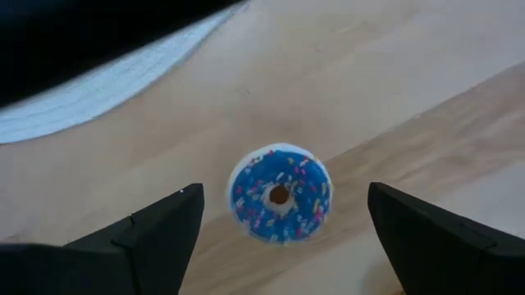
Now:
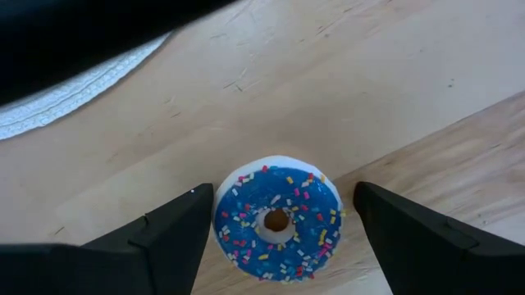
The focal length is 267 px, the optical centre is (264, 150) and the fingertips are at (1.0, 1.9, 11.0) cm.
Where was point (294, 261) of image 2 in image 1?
[295, 224]
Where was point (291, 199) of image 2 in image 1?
[292, 175]
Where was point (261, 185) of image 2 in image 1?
[268, 165]
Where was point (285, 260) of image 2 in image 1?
[288, 223]
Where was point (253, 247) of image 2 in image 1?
[263, 214]
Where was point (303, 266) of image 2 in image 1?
[302, 228]
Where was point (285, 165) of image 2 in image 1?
[287, 150]
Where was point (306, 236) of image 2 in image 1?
[303, 204]
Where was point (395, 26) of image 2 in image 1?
[363, 48]
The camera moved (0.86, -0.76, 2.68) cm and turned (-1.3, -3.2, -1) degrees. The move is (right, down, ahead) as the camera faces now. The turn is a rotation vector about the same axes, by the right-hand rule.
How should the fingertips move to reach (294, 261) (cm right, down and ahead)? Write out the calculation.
In image 1: (295, 224)
Lens distortion: small
With the camera's turn undone = (295, 224) rotated by (1.3, 3.2, 1) degrees = (309, 219)
Disparity in y = 219 - 261 = -42 px
Pixels from centre = 219 - 150 = 69 px
Depth = (focal length · move down - pixels from centre · move ahead) / disparity = (267 · (-0.76) - 69 · 2.68) / (-42) = (-202.92 - 184.92) / (-42) = -387.84 / (-42) = 9.2 cm
Right of the camera = (x - centre x) · depth / focal length = (294 - 264) · 9.2 / 267 = 1.0 cm
Down from the camera = (y - centre y) · depth / focal length = (261 - 150) · 9.2 / 267 = 3.8 cm
Offset = (right, down, depth) - fingertips = (1.0, 3.8, 9.2) - (1.0, 1.9, 11.0) = (0.0, 1.9, -1.8) cm
Between the fingers? maybe
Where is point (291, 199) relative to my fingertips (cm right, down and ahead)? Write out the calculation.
In image 1: (292, 175)
Lens distortion: small
With the camera's turn undone = (292, 175) rotated by (1.3, 3.2, 1) degrees = (307, 170)
Disparity in y = 170 - 199 = -29 px
Pixels from centre = 170 - 150 = 20 px
Depth = (focal length · move down - pixels from centre · move ahead) / disparity = (267 · (-0.76) - 20 · 2.68) / (-29) = (-202.92 - 53.6) / (-29) = -256.52 / (-29) = 8.8 cm
Right of the camera = (x - centre x) · depth / focal length = (291 - 264) · 8.8 / 267 = 0.9 cm
Down from the camera = (y - centre y) · depth / focal length = (199 - 150) · 8.8 / 267 = 1.6 cm
Offset = (right, down, depth) - fingertips = (0.9, 1.6, 8.8) - (1.0, 1.9, 11.0) = (-0.1, -0.3, -2.2) cm
Between the fingers? yes
